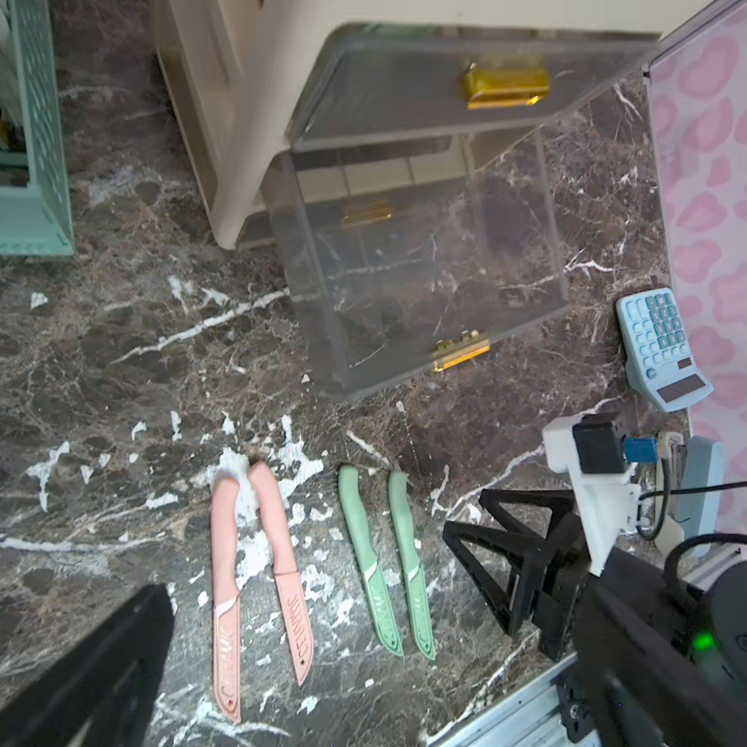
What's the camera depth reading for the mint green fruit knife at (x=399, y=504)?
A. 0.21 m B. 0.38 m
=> B
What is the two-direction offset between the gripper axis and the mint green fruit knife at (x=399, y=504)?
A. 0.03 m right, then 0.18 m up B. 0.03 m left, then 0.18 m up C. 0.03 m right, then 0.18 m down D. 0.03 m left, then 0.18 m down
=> C
